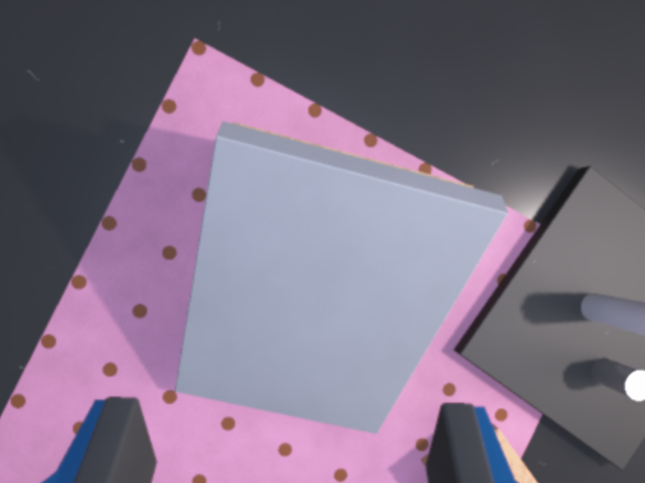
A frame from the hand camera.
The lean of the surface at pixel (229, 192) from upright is 53°.
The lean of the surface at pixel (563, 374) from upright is 90°.
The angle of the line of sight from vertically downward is 7°.
